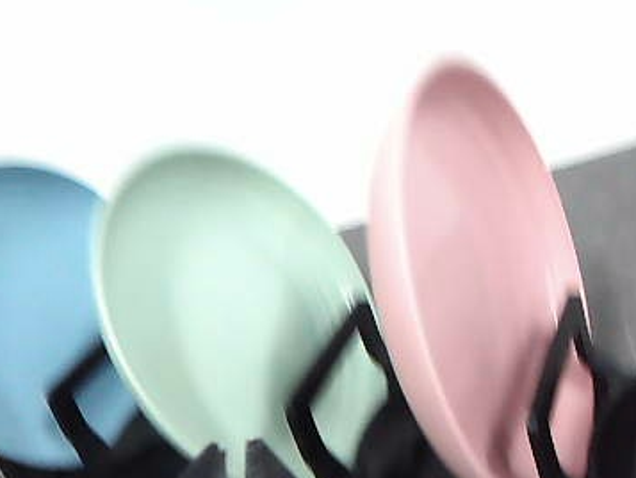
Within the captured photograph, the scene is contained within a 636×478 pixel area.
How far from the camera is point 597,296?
546 mm

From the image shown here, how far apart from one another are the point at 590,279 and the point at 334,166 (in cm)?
26.7

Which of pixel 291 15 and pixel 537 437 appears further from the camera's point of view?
pixel 291 15

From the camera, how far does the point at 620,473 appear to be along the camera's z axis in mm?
372

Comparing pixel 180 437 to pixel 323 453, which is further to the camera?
pixel 323 453

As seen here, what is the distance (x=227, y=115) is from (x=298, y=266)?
275 millimetres

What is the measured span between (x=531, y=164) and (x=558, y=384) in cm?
13.5

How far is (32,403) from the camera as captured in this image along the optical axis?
0.493 m

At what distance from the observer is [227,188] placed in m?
0.481

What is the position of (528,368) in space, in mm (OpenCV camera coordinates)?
(106, 66, 423)

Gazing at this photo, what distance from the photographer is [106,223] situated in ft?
1.289

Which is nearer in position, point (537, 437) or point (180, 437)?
point (537, 437)

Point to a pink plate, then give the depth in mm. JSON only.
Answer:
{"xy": [476, 280], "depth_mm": 416}

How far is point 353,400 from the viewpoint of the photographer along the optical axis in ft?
1.562

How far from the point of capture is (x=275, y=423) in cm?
43.6

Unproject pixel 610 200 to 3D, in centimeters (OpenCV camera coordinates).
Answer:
(22.9, -2.9, 66.9)

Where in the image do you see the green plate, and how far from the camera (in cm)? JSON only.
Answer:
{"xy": [218, 298], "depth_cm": 45.5}

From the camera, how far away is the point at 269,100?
729mm

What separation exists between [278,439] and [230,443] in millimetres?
38
